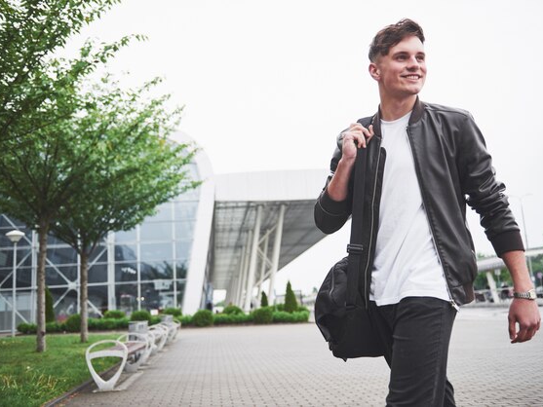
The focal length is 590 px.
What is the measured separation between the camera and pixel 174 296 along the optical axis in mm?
30948

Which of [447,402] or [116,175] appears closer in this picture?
[447,402]

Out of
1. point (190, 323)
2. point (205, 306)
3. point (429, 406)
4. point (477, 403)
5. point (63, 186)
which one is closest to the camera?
point (429, 406)

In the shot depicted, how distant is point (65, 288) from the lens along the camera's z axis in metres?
30.5

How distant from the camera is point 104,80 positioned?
13.6 meters

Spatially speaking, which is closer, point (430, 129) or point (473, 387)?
point (430, 129)

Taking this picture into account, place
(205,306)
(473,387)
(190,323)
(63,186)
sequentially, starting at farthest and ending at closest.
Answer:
1. (205,306)
2. (190,323)
3. (63,186)
4. (473,387)

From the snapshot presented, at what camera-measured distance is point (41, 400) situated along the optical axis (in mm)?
6891

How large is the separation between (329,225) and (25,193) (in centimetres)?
1247

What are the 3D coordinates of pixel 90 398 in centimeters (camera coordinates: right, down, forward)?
(-245, 264, 794)

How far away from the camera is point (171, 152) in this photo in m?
17.0

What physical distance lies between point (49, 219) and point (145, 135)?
3.03 meters

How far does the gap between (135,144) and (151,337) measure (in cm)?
463

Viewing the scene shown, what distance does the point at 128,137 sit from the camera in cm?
1426

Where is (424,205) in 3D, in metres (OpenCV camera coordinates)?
(0.56, 0.01, 2.15)

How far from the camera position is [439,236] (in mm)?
2083

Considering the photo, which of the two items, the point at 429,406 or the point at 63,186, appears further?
the point at 63,186

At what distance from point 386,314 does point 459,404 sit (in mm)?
4544

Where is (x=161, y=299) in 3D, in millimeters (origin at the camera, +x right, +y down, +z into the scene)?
(-5785, 5043, 30898)

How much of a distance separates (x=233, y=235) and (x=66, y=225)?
1305 inches

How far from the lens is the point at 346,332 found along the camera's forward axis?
7.25ft

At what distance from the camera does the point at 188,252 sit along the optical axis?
103 feet

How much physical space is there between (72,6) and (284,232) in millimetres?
44233
